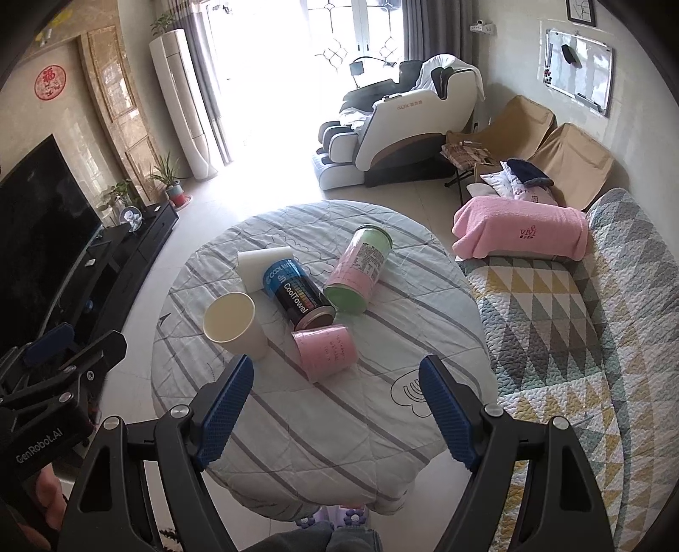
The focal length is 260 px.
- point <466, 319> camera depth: 363 millimeters
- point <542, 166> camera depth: 1017 millimeters
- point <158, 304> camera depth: 1373 millimeters
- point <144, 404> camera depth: 988 millimeters
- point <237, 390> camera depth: 97 millimeters
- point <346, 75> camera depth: 2013 millimeters
